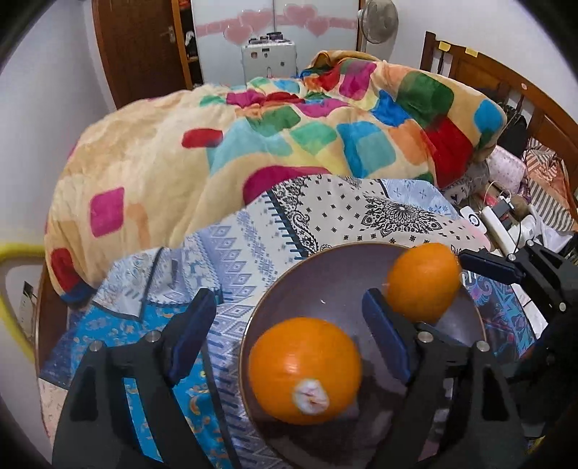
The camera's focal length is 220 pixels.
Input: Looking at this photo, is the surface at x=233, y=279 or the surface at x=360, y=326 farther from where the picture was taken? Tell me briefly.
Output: The surface at x=233, y=279.
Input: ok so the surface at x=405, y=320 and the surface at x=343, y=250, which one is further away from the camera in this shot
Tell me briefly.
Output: The surface at x=343, y=250 is further away.
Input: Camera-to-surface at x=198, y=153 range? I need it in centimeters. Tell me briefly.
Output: 35.1 cm.
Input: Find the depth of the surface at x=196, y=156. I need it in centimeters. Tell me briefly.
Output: Its depth is about 34.5 cm.
